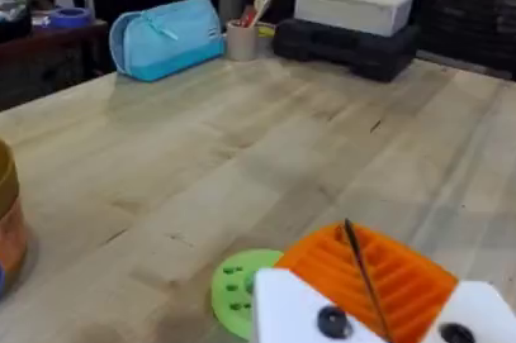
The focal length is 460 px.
What's the camera depth reading for the blue pouch? Measure in metres.
0.761 metres
Edge to edge, how wide is the blue pouch? Measure in metres.
0.107 metres
If I'm looking through this camera, how far away is the lime-green disc? Measure in metres.
0.381 metres
